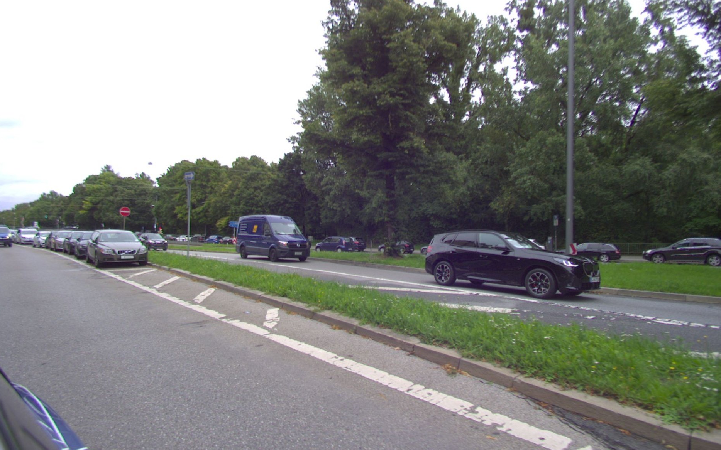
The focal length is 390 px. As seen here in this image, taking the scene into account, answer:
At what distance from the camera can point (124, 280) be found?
10725 millimetres

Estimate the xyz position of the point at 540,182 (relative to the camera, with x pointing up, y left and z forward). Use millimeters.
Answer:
(3743, -16150, 34915)

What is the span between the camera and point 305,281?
8476mm

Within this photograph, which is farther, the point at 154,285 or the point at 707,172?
the point at 707,172

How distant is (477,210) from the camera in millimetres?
45229

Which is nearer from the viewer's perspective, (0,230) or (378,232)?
(0,230)

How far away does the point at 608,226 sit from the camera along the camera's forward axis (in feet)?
118

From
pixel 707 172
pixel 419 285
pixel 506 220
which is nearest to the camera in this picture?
pixel 419 285

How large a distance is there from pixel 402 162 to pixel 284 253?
7.85 meters

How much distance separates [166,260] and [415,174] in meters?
11.2

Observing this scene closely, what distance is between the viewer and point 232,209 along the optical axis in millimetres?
72207

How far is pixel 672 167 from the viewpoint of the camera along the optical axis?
29915 millimetres

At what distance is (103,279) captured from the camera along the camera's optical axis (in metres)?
11.0

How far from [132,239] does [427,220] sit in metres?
38.2

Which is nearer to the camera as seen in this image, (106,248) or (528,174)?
(106,248)

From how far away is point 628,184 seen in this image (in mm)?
32427

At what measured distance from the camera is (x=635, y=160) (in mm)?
32931

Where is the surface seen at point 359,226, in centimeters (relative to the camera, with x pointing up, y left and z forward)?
(-26, 10, 5466)

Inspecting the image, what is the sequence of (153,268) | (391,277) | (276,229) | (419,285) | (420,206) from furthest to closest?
1. (420,206)
2. (276,229)
3. (153,268)
4. (391,277)
5. (419,285)

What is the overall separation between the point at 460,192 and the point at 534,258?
30.8 m

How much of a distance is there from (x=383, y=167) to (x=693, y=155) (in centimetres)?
2418

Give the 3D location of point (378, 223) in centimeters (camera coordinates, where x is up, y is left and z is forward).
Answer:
(23, -233, 5114)

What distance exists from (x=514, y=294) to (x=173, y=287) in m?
8.40
